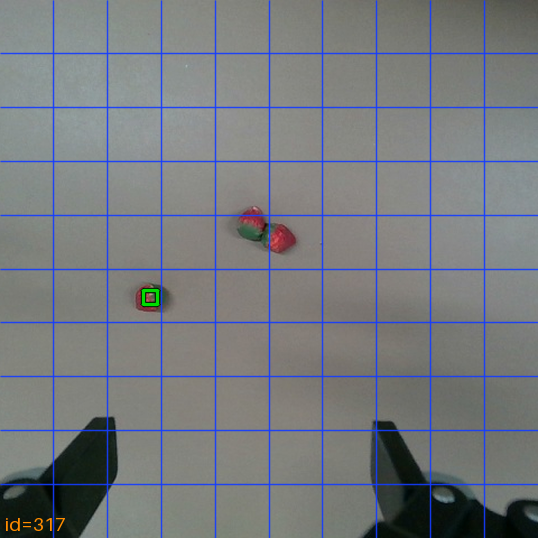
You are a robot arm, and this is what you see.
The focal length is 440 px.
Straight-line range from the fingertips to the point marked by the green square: 35.7 cm.
